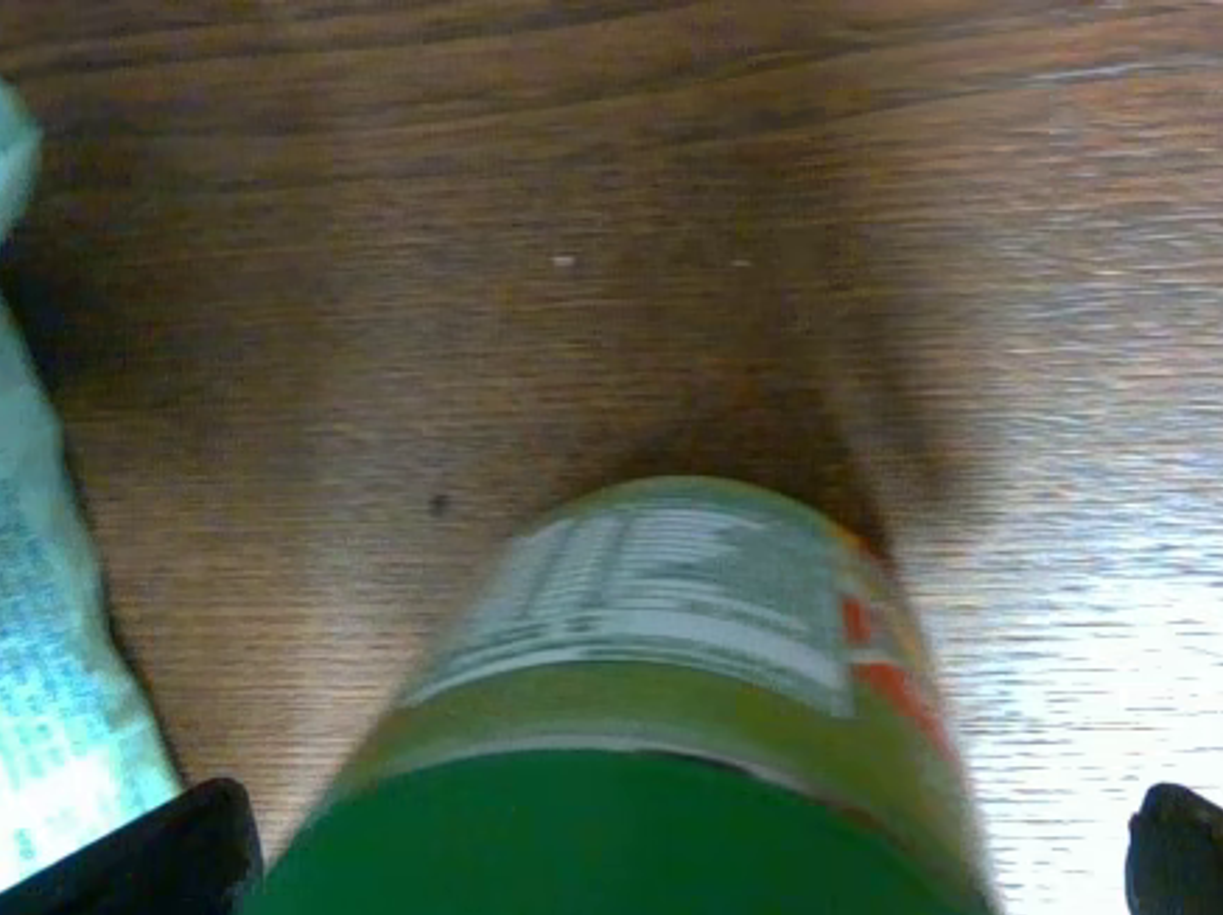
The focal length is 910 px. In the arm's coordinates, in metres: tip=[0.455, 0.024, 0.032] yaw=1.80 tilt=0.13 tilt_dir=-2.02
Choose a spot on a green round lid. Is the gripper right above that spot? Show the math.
Green round lid: at (533, 880)
Going straight down, the gripper lands at: (710, 651)
Gap right in the image ~ -0.006 m
Gap up in the image ~ 0.022 m, ignoring height (the point only appears below the landing spot because of the viewpoint)
Image right, in the arm's axes = (cos(yaw), sin(yaw)) = (cos(1.80), sin(1.80)) = (-0.227, 0.974)
Image up, in the arm's axes = (-sin(yaw), cos(yaw)) = (-0.974, -0.227)
Move = gap right * image right + gap up * image up = -0.006 * (-0.227, 0.974) + 0.022 * (-0.974, -0.227) = (-0.020, -0.011) m
New position = tip + move = (0.455, 0.024) + (-0.020, -0.011) = (0.435, 0.013) m
Length of the move = sqrt((-0.020)**2 + (-0.011)**2) = 0.023 m
Lined up (within 0.02 m)? 0.023 >= 0.02, so no
